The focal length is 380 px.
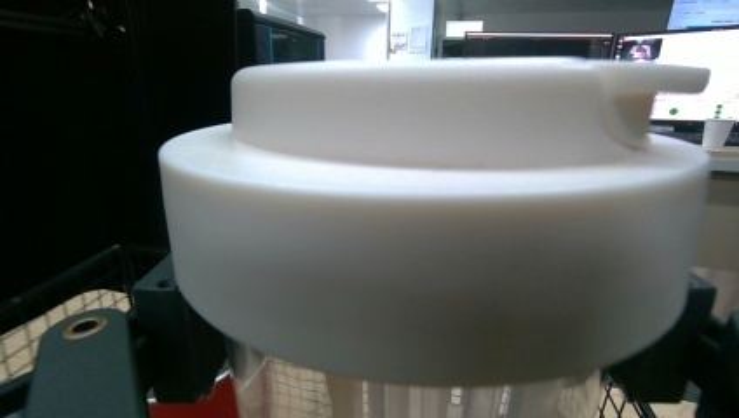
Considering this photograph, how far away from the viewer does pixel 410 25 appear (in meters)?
3.000

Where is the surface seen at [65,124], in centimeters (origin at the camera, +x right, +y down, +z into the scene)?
(-93.0, -25.8, 115.2)

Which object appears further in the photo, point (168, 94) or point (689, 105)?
point (689, 105)

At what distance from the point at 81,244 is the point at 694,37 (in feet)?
7.739

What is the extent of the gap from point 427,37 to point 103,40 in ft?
7.812

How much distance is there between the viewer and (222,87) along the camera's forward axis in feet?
3.993

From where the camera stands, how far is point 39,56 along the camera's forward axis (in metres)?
1.063

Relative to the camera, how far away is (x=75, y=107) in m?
1.179

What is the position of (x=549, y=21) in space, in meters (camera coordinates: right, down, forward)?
(1.215, -1.255, 2.524)

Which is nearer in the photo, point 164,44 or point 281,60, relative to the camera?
point 164,44

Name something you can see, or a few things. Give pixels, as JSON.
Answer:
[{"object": "lid", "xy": [436, 235]}]

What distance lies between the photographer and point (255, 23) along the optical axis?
124.9 centimetres

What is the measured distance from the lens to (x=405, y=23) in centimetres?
300.8

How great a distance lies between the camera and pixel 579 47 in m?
1.630

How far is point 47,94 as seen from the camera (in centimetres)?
109.6

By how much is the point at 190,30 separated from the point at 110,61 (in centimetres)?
27.5

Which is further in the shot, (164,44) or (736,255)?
(736,255)

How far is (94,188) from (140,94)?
36.2cm
